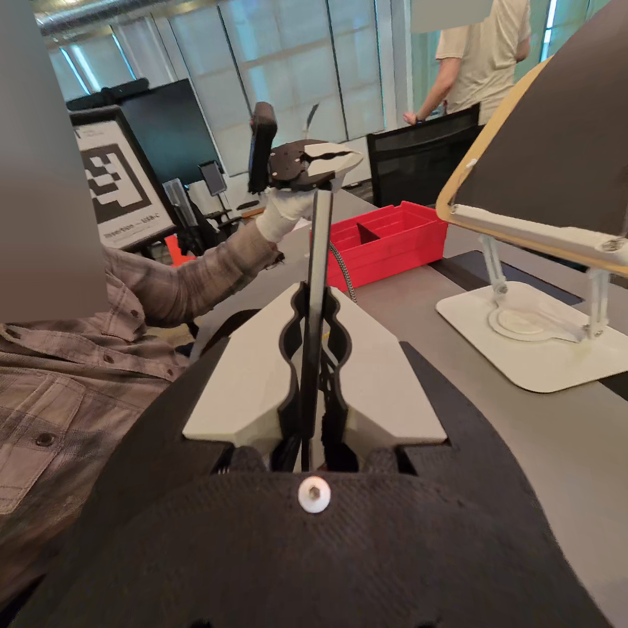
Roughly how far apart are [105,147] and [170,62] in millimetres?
4680

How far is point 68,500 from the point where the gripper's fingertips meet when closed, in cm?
31.9

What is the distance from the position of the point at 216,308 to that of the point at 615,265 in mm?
723

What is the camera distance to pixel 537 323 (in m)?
0.39

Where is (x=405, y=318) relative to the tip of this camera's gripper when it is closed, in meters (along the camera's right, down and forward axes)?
(0.169, 0.023, 0.337)

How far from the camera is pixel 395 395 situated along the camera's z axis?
74 mm

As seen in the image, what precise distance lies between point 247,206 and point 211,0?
386.7cm

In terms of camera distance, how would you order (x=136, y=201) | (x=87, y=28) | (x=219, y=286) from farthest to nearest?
(x=87, y=28), (x=136, y=201), (x=219, y=286)

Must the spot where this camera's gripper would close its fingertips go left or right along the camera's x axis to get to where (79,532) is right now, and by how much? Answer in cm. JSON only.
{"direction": "left", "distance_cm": 4.2}

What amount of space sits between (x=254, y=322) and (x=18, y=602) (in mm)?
394

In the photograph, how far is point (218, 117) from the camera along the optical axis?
14.176ft

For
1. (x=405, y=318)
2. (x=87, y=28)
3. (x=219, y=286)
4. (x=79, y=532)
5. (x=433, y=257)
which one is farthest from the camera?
(x=87, y=28)

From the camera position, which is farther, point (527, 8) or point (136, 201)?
point (527, 8)

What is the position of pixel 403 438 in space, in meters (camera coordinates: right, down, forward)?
(0.022, 0.030, 0.064)

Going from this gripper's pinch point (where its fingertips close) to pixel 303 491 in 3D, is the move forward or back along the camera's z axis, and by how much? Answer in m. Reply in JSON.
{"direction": "back", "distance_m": 0.101}

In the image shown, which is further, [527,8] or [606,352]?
[527,8]

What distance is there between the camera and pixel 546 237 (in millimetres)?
269

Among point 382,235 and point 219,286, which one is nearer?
point 219,286

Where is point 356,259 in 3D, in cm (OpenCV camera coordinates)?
(9.3, -11.9, 57.3)

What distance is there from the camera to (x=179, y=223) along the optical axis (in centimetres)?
80.3

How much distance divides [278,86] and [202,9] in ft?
4.16

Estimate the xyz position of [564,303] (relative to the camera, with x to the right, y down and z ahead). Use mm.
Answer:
(395, -17, 417)

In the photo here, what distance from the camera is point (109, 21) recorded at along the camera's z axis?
3.20m

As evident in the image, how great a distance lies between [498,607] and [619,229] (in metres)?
0.34

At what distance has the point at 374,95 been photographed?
4532mm

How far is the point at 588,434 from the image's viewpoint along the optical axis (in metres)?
0.27

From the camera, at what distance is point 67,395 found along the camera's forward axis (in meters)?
0.27
